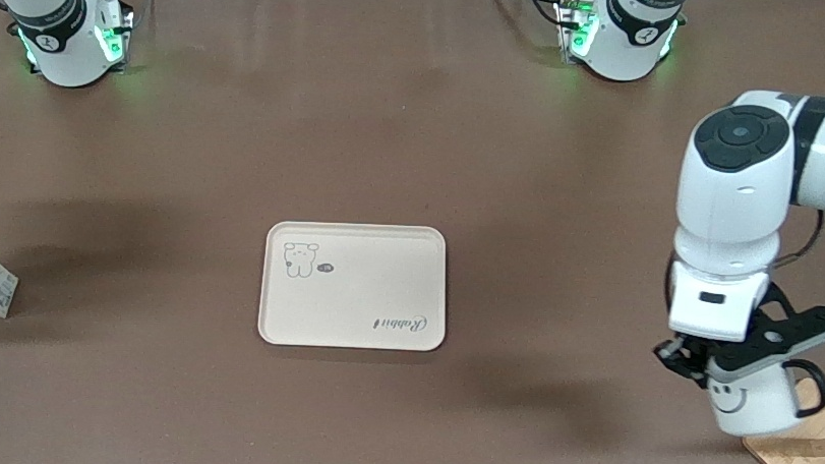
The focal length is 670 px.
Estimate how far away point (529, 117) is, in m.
1.243
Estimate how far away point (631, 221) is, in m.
1.172
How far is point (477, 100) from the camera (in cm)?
126.1
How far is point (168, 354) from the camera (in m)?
1.099
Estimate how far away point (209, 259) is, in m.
1.153
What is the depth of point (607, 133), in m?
1.229
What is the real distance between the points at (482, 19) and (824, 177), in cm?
88.0
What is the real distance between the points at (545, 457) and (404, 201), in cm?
48.5
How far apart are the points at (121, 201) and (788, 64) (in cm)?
128.1
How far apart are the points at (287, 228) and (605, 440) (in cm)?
62.1
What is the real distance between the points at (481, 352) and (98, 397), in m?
0.622
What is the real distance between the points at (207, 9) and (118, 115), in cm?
28.5
